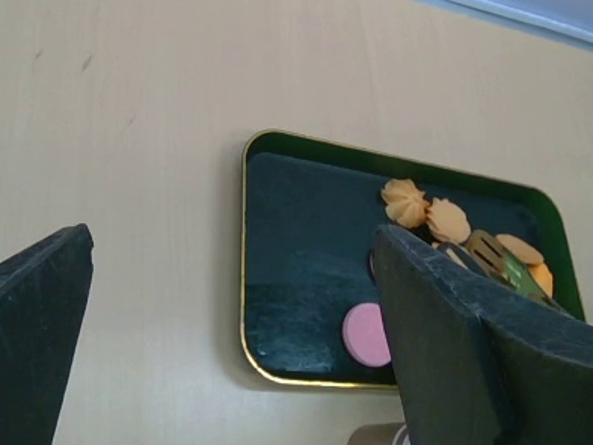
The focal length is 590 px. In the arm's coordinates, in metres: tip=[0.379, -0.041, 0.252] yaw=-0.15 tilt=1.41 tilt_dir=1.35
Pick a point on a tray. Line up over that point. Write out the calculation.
Tray: at (313, 201)
Where the gripper would land: (88, 384)
Offset right in the image ≈ 0.152 m
Offset up in the image ≈ 0.141 m
Image right, in the arm's axes = (cos(yaw), sin(yaw)) = (cos(-0.15), sin(-0.15)) = (0.989, -0.149)
Image up, in the arm's axes = (-sin(yaw), cos(yaw)) = (0.149, 0.989)
Move = offset right × image right + offset up × image up = 0.152 × (0.989, -0.149) + 0.141 × (0.149, 0.989) = (0.171, 0.117) m
Target = tip + move = (0.379, -0.041) + (0.171, 0.117) = (0.550, 0.076) m
Length of the move = √(0.171² + 0.117²) = 0.207 m
Lined up before the move (within 0.02 m)? 0.207 ≥ 0.02, so no
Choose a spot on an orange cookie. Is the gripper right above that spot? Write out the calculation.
Orange cookie: at (447, 219)
Where the gripper would land: (88, 384)
Offset right in the image ≈ 0.264 m
Offset up in the image ≈ 0.138 m
Image right, in the arm's axes = (cos(yaw), sin(yaw)) = (cos(-0.15), sin(-0.15)) = (0.989, -0.149)
Image up, in the arm's axes = (-sin(yaw), cos(yaw)) = (0.149, 0.989)
Move = offset right × image right + offset up × image up = 0.264 × (0.989, -0.149) + 0.138 × (0.149, 0.989) = (0.282, 0.097) m
Target = tip + move = (0.379, -0.041) + (0.282, 0.097) = (0.661, 0.056) m
Length of the move = √(0.282² + 0.097²) = 0.298 m
Lined up (within 0.02 m)? 0.298 ≥ 0.02, so no
